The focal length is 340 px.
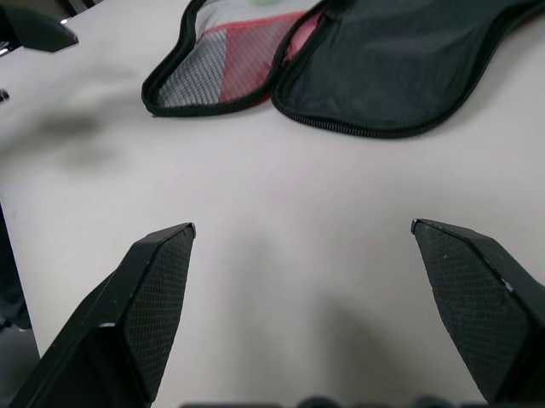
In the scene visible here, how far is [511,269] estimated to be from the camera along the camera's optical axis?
67 mm

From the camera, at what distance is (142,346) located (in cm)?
6.4

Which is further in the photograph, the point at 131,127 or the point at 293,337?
the point at 131,127

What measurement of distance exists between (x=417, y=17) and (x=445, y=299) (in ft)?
0.700

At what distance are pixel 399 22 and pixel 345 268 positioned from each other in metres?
0.187

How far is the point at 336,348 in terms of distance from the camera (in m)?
0.114

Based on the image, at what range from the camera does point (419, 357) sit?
0.101 metres

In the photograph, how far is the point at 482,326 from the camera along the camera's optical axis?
0.225 feet

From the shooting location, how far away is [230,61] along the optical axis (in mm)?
267

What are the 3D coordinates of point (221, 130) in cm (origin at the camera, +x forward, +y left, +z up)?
(21.2, 2.9, 4.6)

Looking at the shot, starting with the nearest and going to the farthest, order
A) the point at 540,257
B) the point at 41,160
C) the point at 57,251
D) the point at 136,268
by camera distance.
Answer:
1. the point at 136,268
2. the point at 540,257
3. the point at 57,251
4. the point at 41,160

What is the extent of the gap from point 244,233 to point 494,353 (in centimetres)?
10.6

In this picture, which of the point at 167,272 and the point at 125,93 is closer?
the point at 167,272

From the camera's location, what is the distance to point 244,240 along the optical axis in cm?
15.1

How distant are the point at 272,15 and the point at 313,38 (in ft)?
0.277

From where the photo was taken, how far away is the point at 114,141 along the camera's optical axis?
244 mm

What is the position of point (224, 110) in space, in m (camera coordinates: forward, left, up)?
(0.223, 0.029, 0.062)

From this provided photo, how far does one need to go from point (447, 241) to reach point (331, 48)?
0.616ft

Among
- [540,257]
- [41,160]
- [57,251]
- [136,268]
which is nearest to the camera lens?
[136,268]

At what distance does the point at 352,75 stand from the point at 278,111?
49mm

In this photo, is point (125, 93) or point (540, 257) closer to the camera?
point (540, 257)

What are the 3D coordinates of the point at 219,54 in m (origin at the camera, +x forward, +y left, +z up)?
(0.280, 0.041, 0.125)

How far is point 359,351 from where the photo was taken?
0.362 feet
